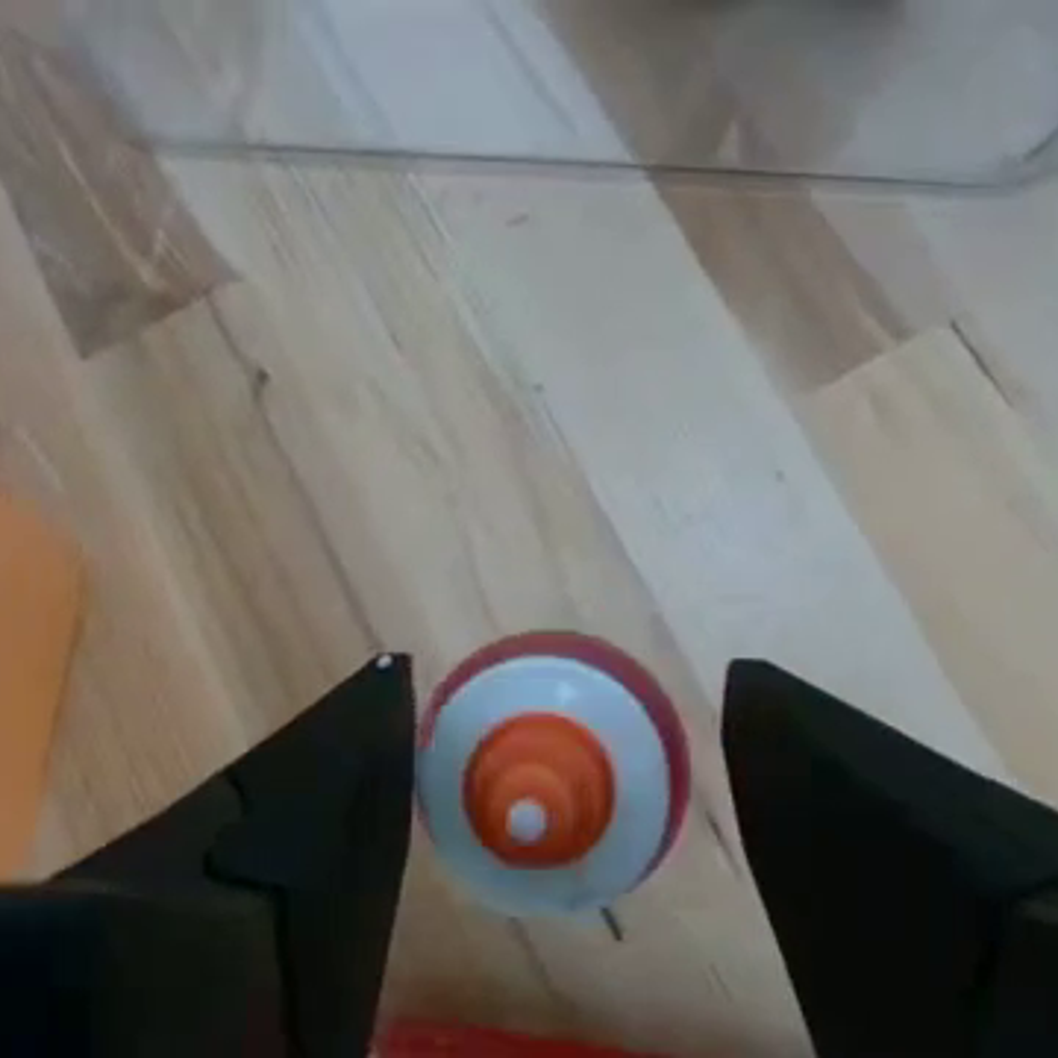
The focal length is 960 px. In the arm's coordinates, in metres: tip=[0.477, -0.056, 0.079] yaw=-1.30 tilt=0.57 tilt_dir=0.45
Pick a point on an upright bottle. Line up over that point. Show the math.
Upright bottle: pixel (545, 771)
Going straight down, the gripper lands at: (579, 696)
Offset right in the image ≈ -0.003 m
Offset up in the image ≈ -0.007 m
Image right, in the arm's axes = (cos(yaw), sin(yaw)) = (cos(-1.30), sin(-1.30)) = (0.267, -0.964)
Image up, in the arm's axes = (-sin(yaw), cos(yaw)) = (0.964, 0.267)
Move = offset right × image right + offset up × image up = -0.003 × (0.267, -0.964) + (-0.007) × (0.964, 0.267) = (-0.008, 0.001) m
New position = tip + move = (0.477, -0.056) + (-0.008, 0.001) = (0.469, -0.055) m
Length of the move = √((-0.008)² + 0.001²) = 0.008 m
Lined up before the move (within 0.02 m)? 0.008 < 0.02, so yes
